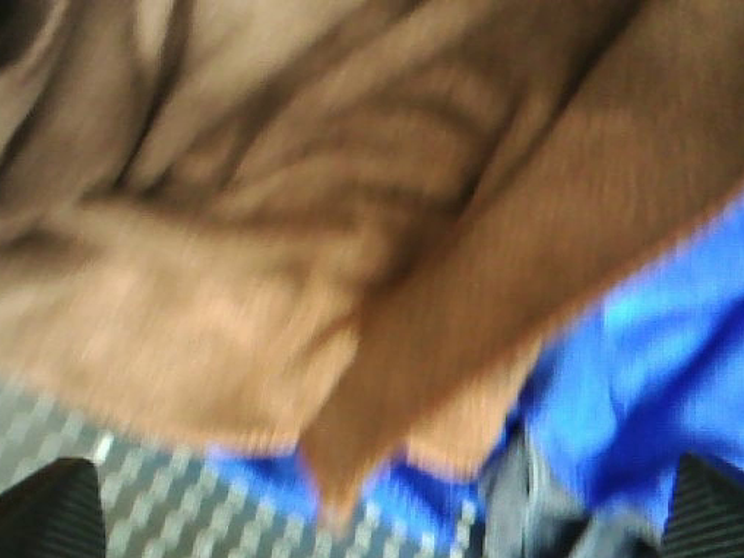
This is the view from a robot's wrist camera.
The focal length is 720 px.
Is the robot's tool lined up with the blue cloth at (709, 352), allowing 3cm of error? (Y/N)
N
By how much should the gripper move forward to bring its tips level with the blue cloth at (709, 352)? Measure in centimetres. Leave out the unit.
6.0
